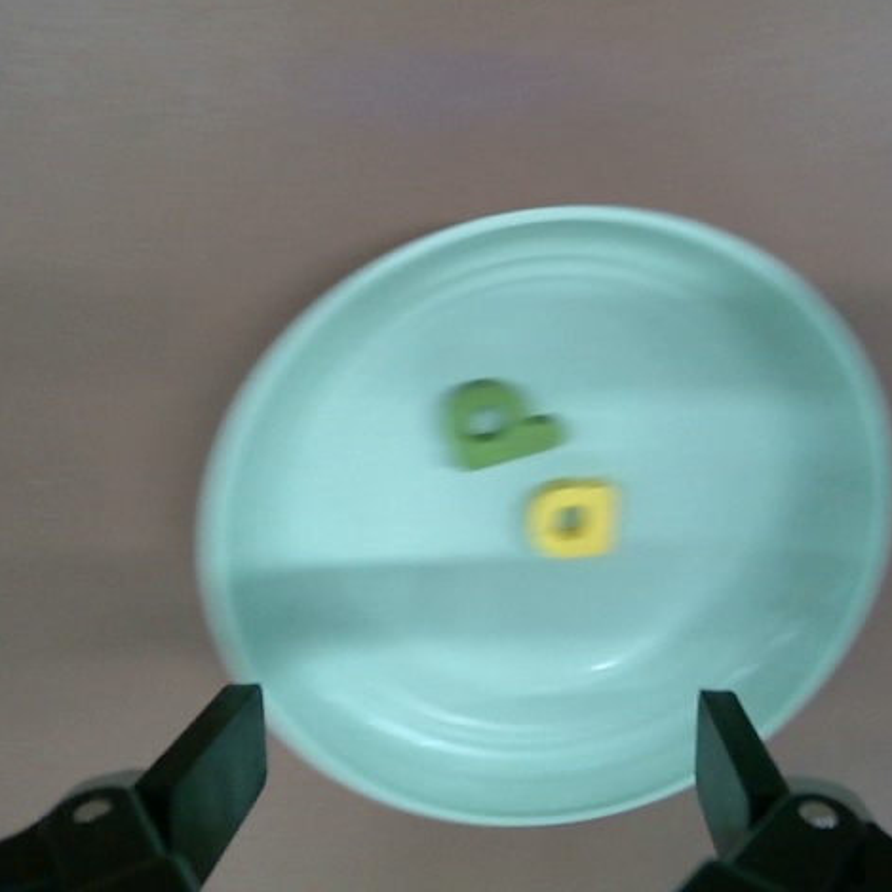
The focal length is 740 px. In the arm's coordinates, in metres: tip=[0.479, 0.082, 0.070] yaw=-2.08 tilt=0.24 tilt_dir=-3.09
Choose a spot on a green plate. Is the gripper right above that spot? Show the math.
Green plate: at (554, 478)
Spot straight below the gripper: (468, 558)
Error right in the picture ≈ 0.027 m
Error up in the picture ≈ 0.025 m
Picture right, in the arm's axes = (cos(yaw), sin(yaw)) = (cos(-2.08), sin(-2.08)) = (-0.487, -0.873)
Picture up, in the arm's axes = (-sin(yaw), cos(yaw)) = (0.873, -0.487)
Move = error right · picture right + error up · picture up = 0.027 · (-0.487, -0.873) + 0.025 · (0.873, -0.487) = (0.009, -0.036) m
Target = tip + move = (0.479, 0.082) + (0.009, -0.036) = (0.488, 0.046) m
Length of the move = √(0.009² + (-0.036)²) = 0.037 m
Lined up (within 0.02 m)? 0.037 ≥ 0.02, so no
